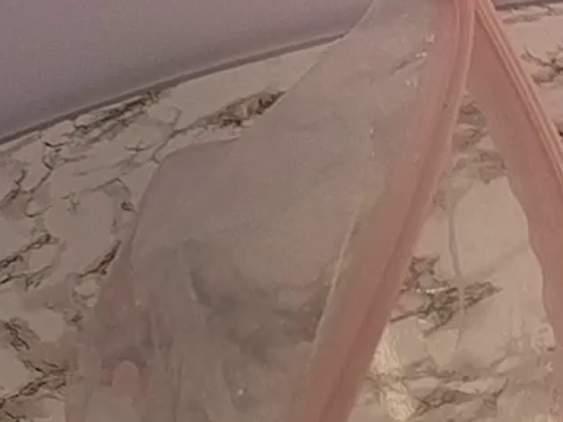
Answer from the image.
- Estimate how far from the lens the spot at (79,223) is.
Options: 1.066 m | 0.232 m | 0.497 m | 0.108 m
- 0.497 m
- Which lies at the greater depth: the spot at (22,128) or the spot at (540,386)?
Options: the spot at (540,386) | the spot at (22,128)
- the spot at (22,128)
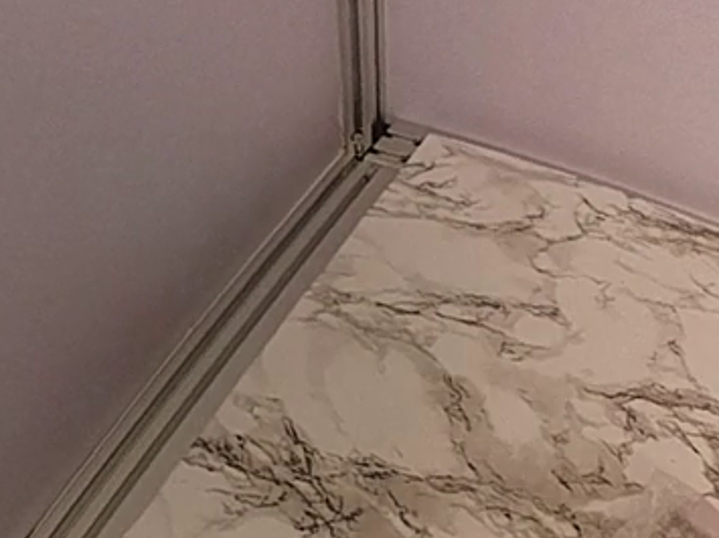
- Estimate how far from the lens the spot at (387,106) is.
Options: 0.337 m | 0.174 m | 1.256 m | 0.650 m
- 0.650 m
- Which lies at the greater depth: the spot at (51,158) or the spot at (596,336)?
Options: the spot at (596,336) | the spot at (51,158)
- the spot at (596,336)
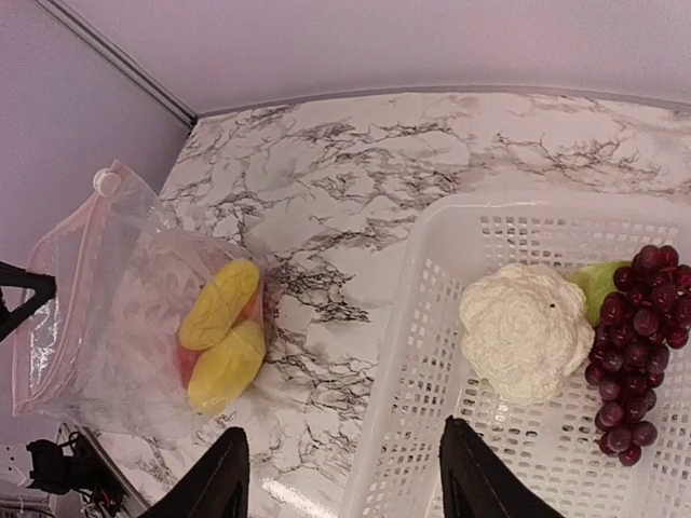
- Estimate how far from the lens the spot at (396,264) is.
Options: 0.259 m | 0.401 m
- 0.401 m
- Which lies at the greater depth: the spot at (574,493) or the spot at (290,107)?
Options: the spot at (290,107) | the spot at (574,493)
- the spot at (290,107)
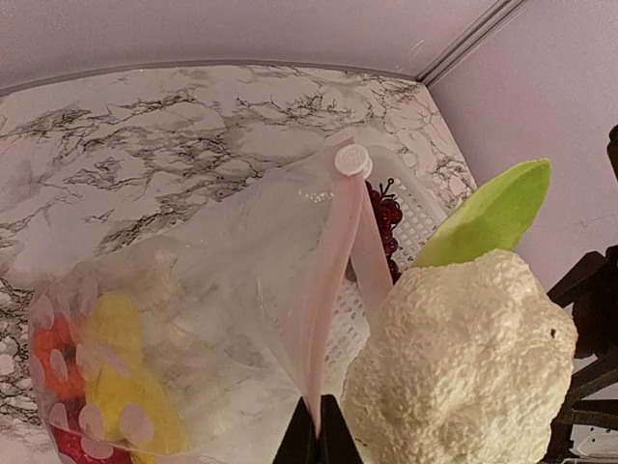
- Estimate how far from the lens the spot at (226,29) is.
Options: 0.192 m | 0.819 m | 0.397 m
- 0.397 m
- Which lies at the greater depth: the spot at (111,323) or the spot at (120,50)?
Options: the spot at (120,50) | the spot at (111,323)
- the spot at (120,50)
